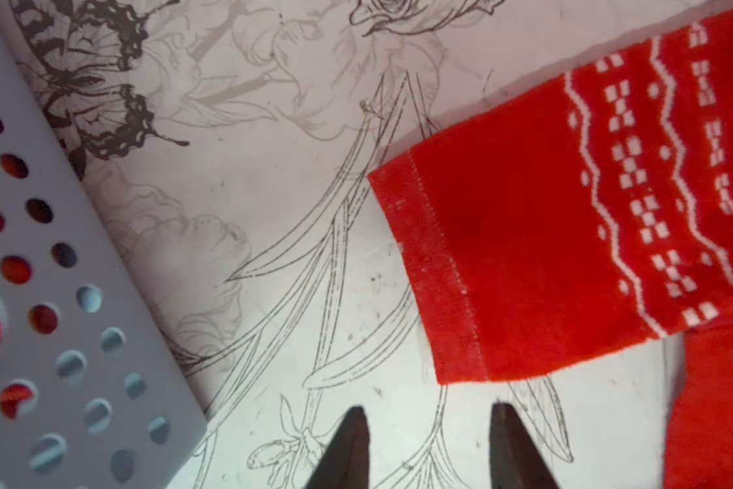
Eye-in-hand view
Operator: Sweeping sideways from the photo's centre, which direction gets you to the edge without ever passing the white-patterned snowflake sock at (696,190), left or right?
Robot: left
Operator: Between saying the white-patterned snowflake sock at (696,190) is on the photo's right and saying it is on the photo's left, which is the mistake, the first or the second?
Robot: the second
